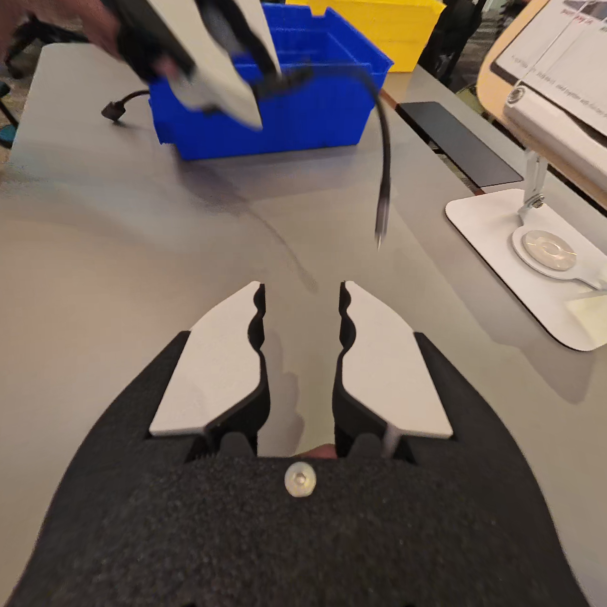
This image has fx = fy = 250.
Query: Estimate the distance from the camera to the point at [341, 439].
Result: 19.3 centimeters
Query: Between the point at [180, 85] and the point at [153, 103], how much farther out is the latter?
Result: 8.3 centimeters
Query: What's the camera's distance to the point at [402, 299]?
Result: 26.5 centimeters
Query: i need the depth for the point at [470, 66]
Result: 259.7 centimeters
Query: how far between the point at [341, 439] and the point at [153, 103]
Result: 37.6 centimeters
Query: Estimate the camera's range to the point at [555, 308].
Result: 27.5 centimeters
